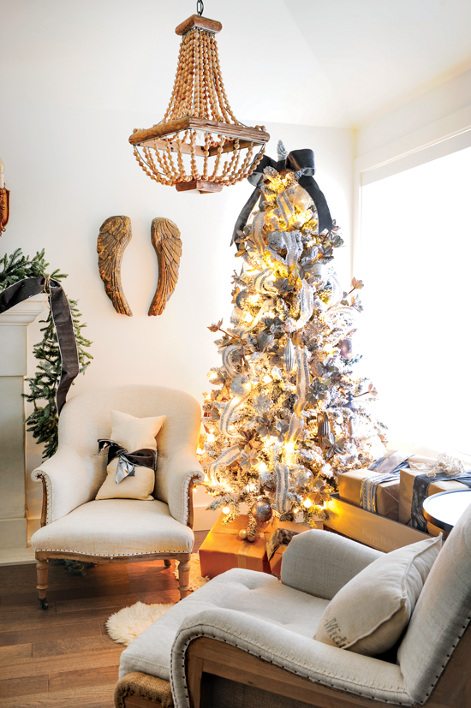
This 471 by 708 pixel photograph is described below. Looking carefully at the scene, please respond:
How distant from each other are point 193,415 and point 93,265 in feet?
3.81

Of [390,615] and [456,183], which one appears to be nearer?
[390,615]

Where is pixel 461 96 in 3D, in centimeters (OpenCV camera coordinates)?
(120, -137, 287)

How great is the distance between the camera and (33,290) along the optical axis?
2.89 meters

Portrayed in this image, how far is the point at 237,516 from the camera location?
2914 millimetres

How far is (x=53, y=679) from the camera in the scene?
206 centimetres

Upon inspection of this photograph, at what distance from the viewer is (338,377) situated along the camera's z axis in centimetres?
281

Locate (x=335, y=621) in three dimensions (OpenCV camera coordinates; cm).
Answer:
(24, 63, 128)

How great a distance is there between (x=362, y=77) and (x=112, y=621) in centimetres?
332

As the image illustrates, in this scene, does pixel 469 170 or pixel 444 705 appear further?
pixel 469 170

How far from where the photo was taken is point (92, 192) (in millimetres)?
3377

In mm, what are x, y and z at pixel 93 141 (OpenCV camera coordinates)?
(-877, -1314, 3350)

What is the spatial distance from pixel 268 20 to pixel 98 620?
3266mm

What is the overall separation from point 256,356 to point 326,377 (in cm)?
38

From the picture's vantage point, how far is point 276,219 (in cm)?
274

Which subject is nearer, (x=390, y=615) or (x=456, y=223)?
(x=390, y=615)

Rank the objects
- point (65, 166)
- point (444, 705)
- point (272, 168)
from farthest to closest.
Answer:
point (65, 166)
point (272, 168)
point (444, 705)

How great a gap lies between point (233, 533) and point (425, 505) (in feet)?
4.37

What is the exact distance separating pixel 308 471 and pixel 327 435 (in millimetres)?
207

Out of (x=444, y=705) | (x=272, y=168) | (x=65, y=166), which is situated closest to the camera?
(x=444, y=705)

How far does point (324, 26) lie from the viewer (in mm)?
3057

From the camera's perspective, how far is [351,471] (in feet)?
8.92

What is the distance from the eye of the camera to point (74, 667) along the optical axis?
84.0 inches
